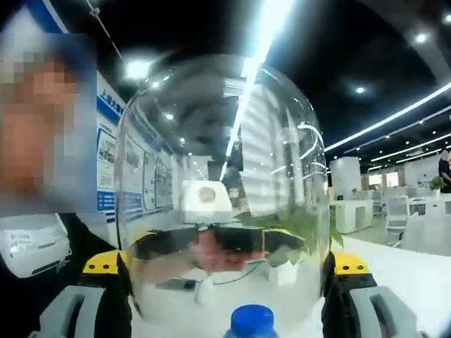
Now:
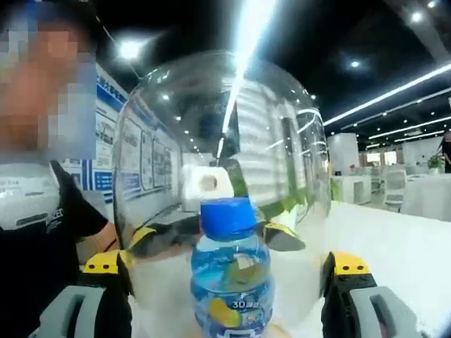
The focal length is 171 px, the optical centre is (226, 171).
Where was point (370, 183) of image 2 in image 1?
[372, 207]
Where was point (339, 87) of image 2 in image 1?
[343, 112]
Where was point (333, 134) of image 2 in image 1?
[336, 158]
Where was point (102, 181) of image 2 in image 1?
[104, 201]
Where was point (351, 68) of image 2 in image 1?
[356, 94]
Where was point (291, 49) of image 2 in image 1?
[297, 75]
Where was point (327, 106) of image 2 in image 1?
[331, 131]
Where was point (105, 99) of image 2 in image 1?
[109, 117]
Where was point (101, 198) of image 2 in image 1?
[103, 218]
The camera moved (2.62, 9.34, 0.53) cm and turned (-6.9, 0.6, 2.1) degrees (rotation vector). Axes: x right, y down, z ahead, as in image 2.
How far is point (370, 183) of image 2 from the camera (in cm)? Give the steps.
Same point in image 1: (372, 207)
Lens distortion: too large to triangulate
Depth by eye ~ 325.1 cm
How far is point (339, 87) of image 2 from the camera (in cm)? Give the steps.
Same point in image 1: (343, 112)
Lens distortion: too large to triangulate
Depth by eye ~ 263.6 cm
